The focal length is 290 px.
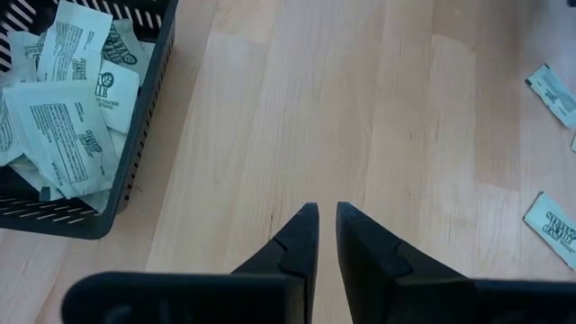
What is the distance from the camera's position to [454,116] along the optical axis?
0.250 metres

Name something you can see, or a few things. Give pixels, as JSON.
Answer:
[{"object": "bin", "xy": [136, 145]}]

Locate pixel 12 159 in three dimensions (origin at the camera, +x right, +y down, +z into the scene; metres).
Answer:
(-0.145, -0.003, 0.150)

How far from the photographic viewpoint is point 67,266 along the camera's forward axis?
0.174 m

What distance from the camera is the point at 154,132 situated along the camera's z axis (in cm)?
20.0

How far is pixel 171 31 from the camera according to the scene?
182 mm

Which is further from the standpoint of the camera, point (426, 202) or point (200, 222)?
point (426, 202)

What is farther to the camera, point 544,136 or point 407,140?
point 544,136

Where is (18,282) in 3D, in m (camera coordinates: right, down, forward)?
(-0.158, 0.068, 0.168)

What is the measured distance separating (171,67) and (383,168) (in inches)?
6.94

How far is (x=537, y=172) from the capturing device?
255 millimetres

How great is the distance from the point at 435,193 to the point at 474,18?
0.182 meters

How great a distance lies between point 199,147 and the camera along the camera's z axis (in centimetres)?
20.4

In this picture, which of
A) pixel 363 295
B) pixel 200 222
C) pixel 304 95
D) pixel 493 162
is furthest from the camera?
pixel 493 162

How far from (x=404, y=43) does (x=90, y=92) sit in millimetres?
242

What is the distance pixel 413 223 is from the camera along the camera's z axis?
0.223 metres

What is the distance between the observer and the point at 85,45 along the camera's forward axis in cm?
16.0

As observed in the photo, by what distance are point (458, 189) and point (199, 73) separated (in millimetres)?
224
